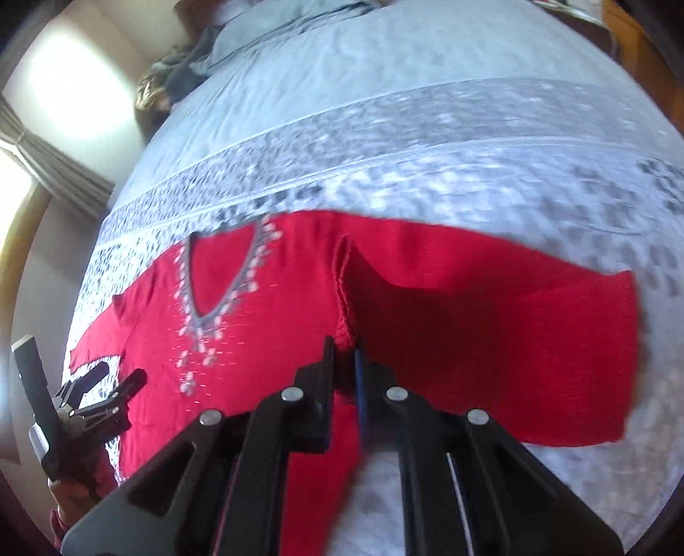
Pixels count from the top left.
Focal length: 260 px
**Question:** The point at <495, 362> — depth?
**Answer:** approx. 14.9 cm

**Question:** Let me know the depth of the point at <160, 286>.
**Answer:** approx. 37.0 cm

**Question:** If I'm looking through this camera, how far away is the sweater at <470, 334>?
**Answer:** approx. 16.3 cm

